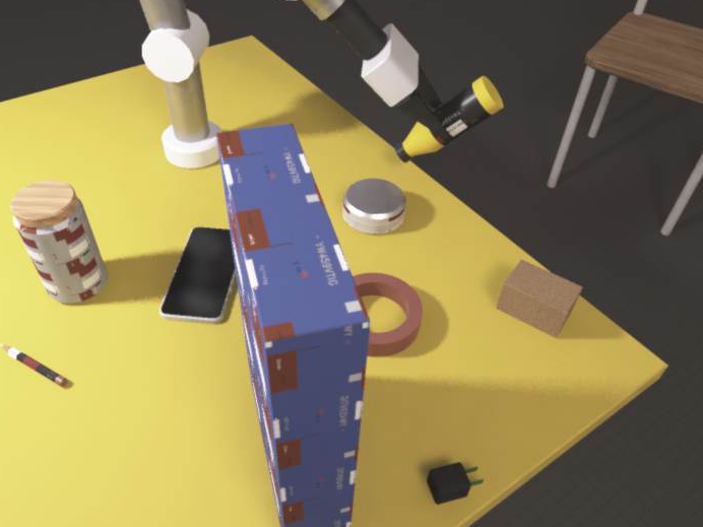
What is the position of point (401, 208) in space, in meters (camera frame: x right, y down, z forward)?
(0.067, -0.073, 0.809)

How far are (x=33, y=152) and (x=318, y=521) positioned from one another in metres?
0.735

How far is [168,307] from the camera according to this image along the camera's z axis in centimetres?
70.6

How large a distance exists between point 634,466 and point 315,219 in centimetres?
128.3

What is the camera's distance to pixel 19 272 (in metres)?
0.746

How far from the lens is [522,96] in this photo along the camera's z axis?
2.471 m

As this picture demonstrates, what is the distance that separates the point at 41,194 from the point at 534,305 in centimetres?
55.3

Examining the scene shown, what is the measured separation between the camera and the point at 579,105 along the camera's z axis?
6.030ft

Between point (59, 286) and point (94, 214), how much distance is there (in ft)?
0.550

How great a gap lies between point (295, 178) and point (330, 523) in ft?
0.914

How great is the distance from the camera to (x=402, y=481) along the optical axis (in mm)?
578

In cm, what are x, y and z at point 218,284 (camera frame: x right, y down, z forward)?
(-16.0, 2.6, 73.4)

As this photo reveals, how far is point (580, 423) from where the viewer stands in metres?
0.630

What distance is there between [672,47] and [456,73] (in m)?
0.944

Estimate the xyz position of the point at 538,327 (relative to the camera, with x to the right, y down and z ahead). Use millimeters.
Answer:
(218, 74, 711)

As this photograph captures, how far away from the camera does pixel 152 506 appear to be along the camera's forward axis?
1.812ft

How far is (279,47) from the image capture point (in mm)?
2697

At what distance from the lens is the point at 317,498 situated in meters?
0.445
